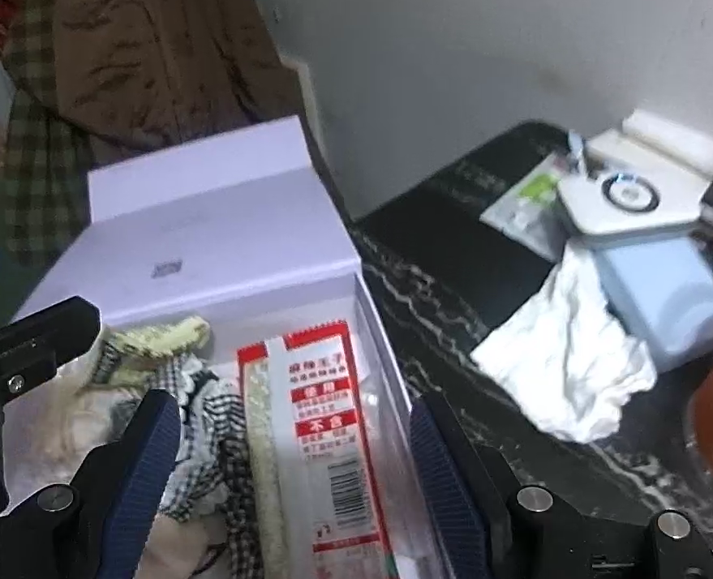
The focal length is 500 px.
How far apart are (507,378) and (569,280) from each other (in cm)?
7.7

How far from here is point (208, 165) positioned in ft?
1.474

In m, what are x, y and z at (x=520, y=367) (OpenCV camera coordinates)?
(0.096, 0.045, 0.278)

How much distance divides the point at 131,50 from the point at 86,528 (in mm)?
686

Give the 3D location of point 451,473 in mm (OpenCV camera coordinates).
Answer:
(19, 35, 91)

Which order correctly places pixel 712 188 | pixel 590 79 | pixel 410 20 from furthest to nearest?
1. pixel 410 20
2. pixel 590 79
3. pixel 712 188

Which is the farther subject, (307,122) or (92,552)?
(307,122)

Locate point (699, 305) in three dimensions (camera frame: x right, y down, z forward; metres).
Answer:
(0.213, 0.012, 0.256)

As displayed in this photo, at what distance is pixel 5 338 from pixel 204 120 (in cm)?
66.9

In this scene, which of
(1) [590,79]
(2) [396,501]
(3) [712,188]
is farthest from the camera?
(1) [590,79]

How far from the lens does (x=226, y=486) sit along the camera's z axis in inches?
8.36

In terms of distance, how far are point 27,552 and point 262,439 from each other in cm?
16.3

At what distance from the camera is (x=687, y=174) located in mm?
332

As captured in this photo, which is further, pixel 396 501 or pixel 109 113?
pixel 109 113

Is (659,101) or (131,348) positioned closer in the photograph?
(131,348)

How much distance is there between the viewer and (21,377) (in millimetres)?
104

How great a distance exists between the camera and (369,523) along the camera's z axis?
0.187 m

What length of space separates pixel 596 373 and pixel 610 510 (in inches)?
3.06

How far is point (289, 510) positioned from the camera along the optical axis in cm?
19.6

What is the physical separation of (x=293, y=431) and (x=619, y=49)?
0.402 meters

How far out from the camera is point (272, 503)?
0.199 meters

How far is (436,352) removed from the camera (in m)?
0.296

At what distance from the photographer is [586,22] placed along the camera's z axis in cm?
36.7
